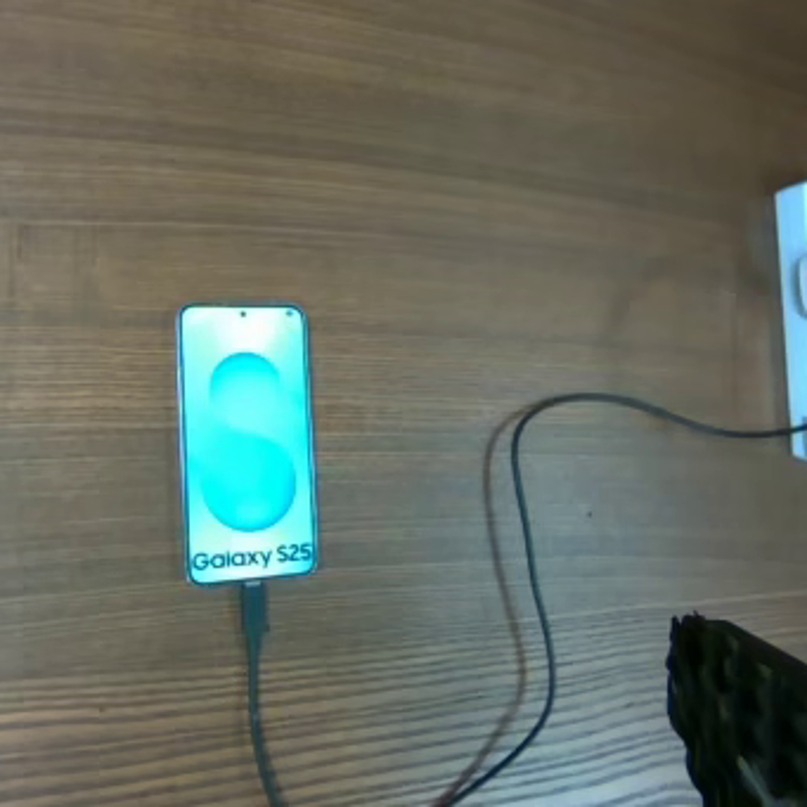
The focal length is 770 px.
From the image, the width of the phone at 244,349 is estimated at 7 centimeters.
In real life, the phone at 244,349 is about 14 centimeters long.
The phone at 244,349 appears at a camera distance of 41 centimeters.
